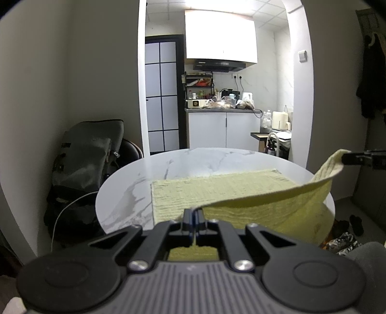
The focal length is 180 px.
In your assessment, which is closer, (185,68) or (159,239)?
(159,239)

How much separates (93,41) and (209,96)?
1.920 metres

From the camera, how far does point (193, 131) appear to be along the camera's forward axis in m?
2.187

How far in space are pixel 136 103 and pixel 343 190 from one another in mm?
1982

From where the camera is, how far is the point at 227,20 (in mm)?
1764

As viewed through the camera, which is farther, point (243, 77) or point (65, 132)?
point (243, 77)

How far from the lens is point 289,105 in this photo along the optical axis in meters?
2.289

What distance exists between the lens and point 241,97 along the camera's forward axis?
8.014ft

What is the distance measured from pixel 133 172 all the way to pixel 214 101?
2.062 meters

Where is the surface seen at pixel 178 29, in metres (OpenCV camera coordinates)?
(-0.215, -2.155, 2.107)

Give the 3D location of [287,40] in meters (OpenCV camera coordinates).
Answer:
(1.471, -2.014, 1.928)

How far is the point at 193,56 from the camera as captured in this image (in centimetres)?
195.6

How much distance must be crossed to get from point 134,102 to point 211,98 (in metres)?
1.706

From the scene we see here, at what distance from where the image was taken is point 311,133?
1063mm

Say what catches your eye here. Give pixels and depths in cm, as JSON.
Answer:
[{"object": "round white marble-patterned table", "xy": [168, 161], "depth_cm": 55.4}, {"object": "pale yellow-green ribbed cloth towel", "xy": [217, 190], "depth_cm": 36.3}]

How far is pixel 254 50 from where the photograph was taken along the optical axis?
195.0 cm

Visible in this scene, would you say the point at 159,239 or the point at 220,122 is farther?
the point at 220,122

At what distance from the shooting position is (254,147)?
235.3 centimetres
